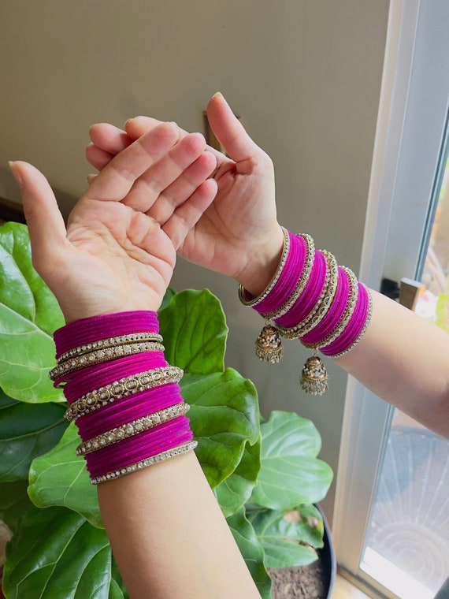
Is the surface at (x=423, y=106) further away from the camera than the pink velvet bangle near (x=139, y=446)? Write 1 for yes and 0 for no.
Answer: 1
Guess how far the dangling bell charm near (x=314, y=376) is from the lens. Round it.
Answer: ~0.45 m.
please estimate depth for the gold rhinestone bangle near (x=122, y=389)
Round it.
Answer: ~0.32 m.
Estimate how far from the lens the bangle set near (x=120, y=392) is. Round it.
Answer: ~0.32 m.
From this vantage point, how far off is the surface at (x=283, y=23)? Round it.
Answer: ~0.44 m.
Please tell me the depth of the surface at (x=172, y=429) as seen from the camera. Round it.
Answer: ~0.32 m.
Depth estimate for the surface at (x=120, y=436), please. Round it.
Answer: ~0.31 m.
